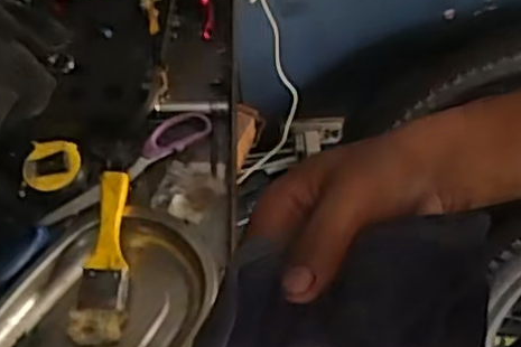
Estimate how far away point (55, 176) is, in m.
0.682
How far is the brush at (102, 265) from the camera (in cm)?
62.2
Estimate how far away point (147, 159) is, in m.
0.693
